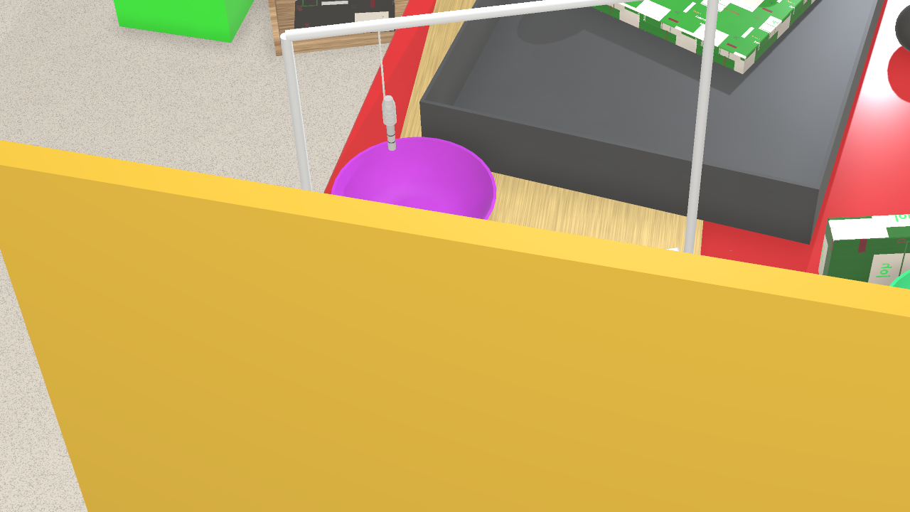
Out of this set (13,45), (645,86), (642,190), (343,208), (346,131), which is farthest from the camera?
(13,45)

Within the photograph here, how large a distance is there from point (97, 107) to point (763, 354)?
2.40 m

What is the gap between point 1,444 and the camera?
2645mm

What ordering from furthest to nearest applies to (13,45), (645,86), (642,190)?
1. (13,45)
2. (645,86)
3. (642,190)

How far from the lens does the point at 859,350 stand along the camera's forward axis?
0.93 metres

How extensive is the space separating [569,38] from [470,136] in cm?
22.8

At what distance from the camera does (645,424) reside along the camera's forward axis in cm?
102.5

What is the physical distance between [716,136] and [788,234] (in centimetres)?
15.4

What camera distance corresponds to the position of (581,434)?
1.05 meters

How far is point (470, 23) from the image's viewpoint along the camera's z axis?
5.839 feet

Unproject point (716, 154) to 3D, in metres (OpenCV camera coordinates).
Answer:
(0.266, -0.103, 1.724)

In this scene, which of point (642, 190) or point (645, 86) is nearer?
point (642, 190)

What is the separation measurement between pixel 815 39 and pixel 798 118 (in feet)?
0.43

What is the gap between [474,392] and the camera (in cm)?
104.6

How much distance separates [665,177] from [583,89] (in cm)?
19.7

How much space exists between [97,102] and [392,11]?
23.21 inches

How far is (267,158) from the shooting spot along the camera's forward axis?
3070mm

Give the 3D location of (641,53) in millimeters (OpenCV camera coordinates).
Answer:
(202, -219, 1835)

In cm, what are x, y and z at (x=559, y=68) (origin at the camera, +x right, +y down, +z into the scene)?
(11.2, -20.1, 182.3)

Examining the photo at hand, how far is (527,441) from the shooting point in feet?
3.50

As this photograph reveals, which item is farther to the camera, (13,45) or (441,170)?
(13,45)

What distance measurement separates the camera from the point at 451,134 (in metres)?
1.70

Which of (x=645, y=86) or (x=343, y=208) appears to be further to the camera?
(x=645, y=86)
